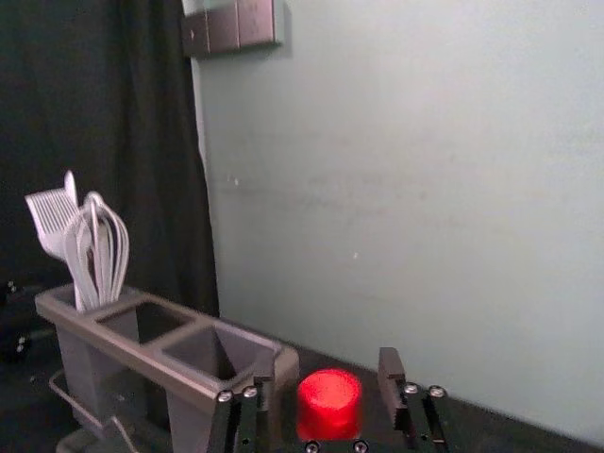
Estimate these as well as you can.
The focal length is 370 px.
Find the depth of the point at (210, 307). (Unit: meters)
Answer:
Looks like 1.012 meters.
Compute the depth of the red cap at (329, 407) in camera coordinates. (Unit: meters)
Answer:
I'd say 0.170 meters.
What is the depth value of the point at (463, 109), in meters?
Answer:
The depth is 0.619 meters.
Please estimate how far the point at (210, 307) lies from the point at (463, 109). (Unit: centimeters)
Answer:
Estimated: 77.3 centimeters.
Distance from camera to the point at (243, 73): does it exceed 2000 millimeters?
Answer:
no
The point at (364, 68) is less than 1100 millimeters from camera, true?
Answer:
yes
